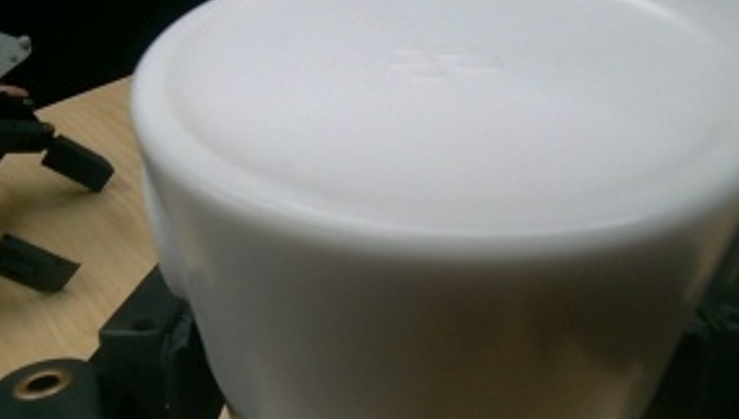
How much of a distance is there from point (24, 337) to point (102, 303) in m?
0.036

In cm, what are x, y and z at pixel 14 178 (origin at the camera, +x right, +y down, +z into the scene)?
(-22.5, -2.0, 35.3)

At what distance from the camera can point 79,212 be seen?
1.074 ft

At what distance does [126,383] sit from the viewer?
6.7 cm

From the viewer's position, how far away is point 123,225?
318mm

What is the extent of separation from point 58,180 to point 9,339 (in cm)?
12.7

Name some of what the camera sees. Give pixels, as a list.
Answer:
- white container (461, 248)

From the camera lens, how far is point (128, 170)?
0.358m

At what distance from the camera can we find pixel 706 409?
0.234 ft

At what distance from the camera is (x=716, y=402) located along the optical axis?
7.1cm

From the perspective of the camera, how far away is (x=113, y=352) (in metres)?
0.067

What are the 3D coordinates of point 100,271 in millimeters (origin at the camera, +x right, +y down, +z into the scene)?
(-139, 32, 289)

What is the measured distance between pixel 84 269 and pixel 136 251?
27mm

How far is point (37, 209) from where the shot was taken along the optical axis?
1.078 feet
